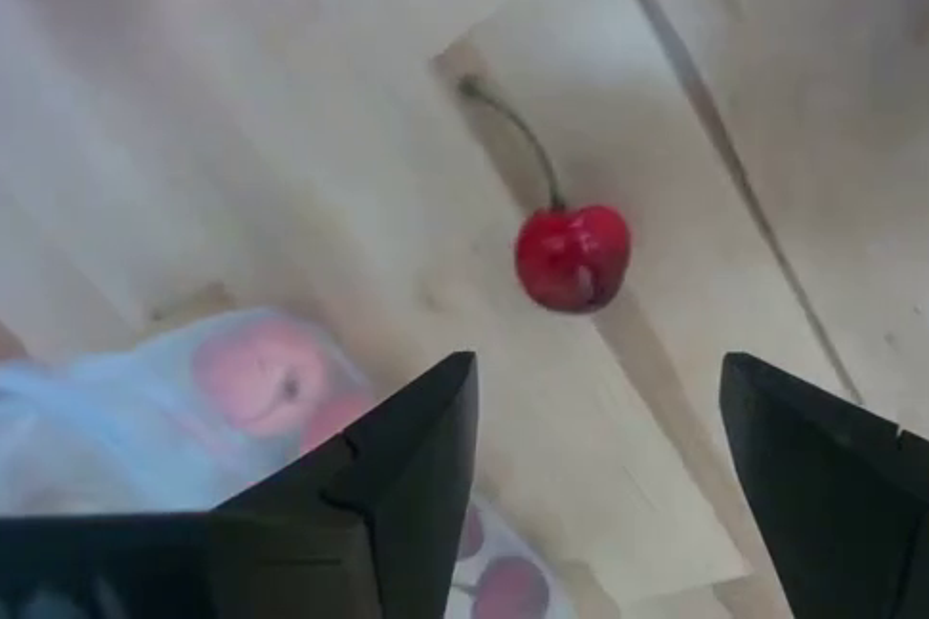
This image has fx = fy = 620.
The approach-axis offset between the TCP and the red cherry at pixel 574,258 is 0.02 m.
